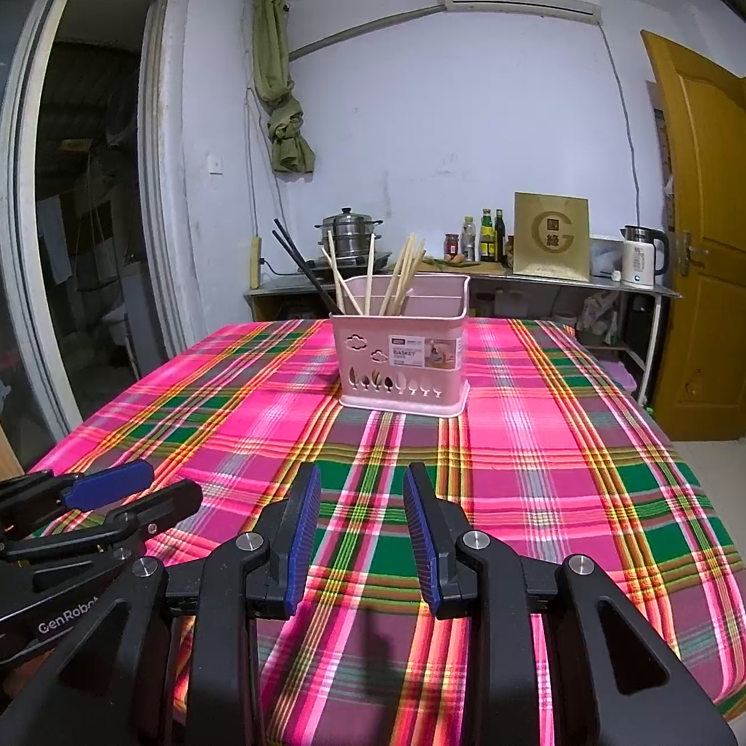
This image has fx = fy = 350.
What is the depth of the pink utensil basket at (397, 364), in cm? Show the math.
Actual span ≈ 14.2 cm
Edges: (335, 344), (464, 345)
Span in pixels = sqrt((464 - 335)^2 + (345 - 344)^2) = 129 px
Depth = focal length * actual span / span in pixels = 350 * 14.2 / 129 = 38.5 cm
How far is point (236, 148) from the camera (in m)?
1.240
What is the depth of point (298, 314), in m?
1.605
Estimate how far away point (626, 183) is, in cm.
112.1
